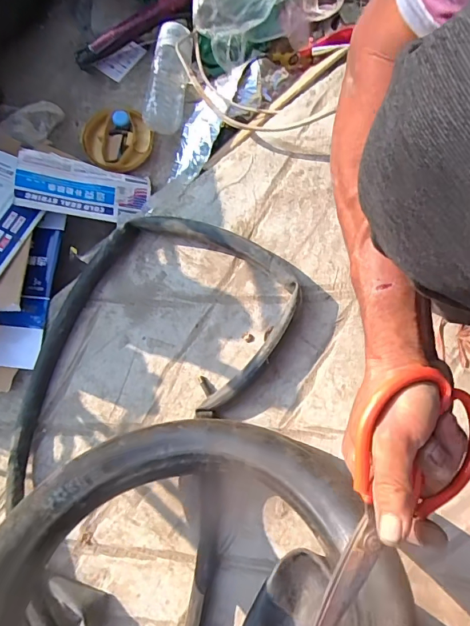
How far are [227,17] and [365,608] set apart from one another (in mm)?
869

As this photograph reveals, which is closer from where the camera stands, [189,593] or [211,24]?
[189,593]

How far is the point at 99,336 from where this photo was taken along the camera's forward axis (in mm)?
659

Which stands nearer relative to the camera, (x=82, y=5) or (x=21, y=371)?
(x=21, y=371)

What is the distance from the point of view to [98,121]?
801mm

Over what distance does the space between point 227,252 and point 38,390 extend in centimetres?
37.2

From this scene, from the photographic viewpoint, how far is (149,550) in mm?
616

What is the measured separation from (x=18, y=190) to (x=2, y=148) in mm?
107

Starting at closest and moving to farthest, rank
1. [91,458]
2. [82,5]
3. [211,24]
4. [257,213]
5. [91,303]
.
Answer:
[91,458] < [257,213] < [91,303] < [211,24] < [82,5]

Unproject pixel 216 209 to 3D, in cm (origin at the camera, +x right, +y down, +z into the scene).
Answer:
(-2.5, -14.6, 60.4)

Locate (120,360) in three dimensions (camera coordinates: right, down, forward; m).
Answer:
(-0.171, 0.071, 0.642)

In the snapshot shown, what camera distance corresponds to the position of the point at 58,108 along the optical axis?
2.604 ft

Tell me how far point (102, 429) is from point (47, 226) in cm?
34.4

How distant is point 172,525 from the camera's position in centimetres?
60.8

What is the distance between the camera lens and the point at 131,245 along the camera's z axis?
2.071 feet

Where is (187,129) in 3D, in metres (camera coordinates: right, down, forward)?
(-0.083, -0.322, 0.754)

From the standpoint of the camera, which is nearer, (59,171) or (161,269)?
(161,269)

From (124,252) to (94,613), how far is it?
1.701 feet

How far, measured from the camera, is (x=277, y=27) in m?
0.774

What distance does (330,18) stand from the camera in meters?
0.741

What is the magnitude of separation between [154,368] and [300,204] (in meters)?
0.308

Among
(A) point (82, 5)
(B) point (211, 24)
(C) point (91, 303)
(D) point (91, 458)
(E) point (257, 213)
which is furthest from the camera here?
(A) point (82, 5)

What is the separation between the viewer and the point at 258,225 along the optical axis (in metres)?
0.586
